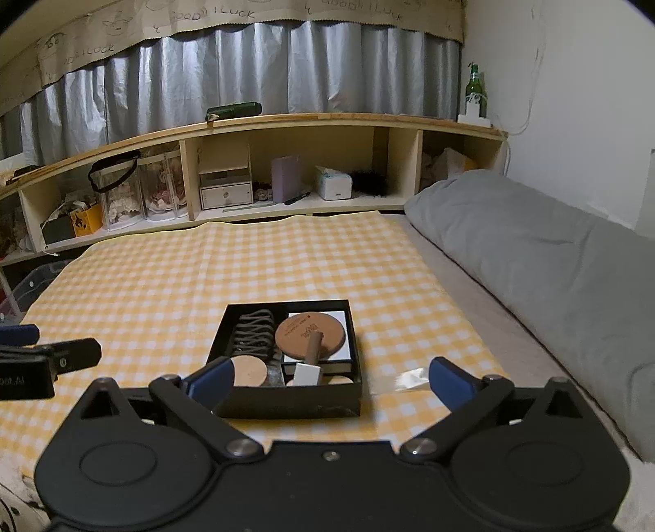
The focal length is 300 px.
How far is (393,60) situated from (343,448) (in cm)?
125.9

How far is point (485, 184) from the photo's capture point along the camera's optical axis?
0.77 m

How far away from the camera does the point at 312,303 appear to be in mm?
478

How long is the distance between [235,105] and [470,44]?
0.97 meters

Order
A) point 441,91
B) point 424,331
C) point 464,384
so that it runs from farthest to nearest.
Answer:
point 441,91, point 424,331, point 464,384

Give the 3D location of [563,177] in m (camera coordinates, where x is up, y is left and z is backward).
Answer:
(0.311, -0.667, -0.662)

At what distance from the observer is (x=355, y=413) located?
1.187ft

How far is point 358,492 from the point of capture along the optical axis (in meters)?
0.04

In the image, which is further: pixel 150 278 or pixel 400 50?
pixel 400 50

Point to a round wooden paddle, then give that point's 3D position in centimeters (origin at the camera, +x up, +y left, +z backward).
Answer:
(306, 333), at (-7.0, 4.0, -42.5)

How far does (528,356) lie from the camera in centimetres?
44.3

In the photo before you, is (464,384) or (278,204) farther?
(278,204)

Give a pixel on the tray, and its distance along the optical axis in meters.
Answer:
(286, 404), 0.344 meters

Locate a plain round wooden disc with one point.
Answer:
(247, 370)

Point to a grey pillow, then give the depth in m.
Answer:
(511,245), 0.563 m

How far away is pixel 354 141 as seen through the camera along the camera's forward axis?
1.04m

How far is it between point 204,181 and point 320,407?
84.4 centimetres

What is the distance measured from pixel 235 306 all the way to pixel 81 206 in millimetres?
829

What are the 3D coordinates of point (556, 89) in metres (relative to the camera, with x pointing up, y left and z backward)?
(0.575, -0.656, -0.576)

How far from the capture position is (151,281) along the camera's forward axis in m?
0.61

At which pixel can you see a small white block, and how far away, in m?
[307, 375], 0.360 m

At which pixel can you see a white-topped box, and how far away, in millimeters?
(337,317), 467 millimeters

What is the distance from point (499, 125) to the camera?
2.870 feet
